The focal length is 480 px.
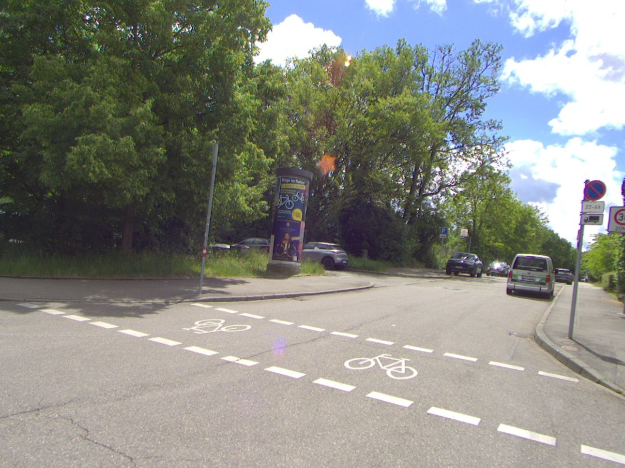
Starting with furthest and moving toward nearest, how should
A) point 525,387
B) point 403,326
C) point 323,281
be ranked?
1. point 323,281
2. point 403,326
3. point 525,387

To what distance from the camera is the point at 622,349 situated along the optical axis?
935 centimetres

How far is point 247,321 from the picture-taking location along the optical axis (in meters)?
9.37

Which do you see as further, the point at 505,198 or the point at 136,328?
the point at 505,198

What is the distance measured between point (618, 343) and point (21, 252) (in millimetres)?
16917

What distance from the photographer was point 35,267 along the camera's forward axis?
42.4 feet

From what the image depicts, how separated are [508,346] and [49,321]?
8414mm

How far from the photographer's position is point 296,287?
1560 centimetres

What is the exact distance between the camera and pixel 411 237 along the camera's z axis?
39.2m

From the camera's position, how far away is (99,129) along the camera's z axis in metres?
13.0

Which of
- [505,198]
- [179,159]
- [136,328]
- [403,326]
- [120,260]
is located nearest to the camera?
[136,328]

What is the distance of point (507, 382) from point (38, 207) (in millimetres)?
13293

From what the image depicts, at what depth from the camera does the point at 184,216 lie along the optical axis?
15565 mm

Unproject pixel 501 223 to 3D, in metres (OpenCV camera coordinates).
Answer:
(27.14, -1.41, 70.94)

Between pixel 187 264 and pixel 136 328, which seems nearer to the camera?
pixel 136 328

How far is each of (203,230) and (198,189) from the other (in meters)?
6.06

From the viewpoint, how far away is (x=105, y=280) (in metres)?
12.8

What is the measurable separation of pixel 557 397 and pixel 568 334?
5283mm

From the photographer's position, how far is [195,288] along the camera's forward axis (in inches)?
506

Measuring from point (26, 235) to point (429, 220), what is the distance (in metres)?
35.4

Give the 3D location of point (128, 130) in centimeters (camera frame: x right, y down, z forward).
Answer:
(-460, -246, 1180)

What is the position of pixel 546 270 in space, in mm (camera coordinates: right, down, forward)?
(9826, 1517, 20773)

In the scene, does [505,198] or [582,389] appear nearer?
[582,389]
